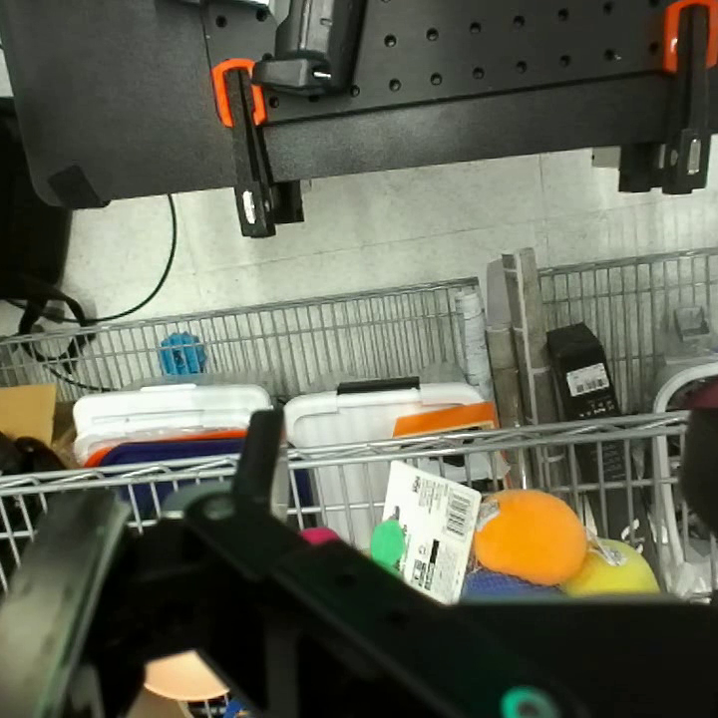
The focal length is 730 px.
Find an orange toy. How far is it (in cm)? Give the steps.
Location: (530, 537)
Opposite edges: (481, 525), (586, 548)
Span in the image = √((586 − 481)² + (548 − 525)²) = 107 px
Actual span ≈ 7.7 cm
Depth = focal length × actual span / span in the image = 730 × 7.7 / 107 = 52.5 cm
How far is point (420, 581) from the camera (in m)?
0.585
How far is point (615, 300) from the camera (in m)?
1.153
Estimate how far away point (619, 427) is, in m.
0.567
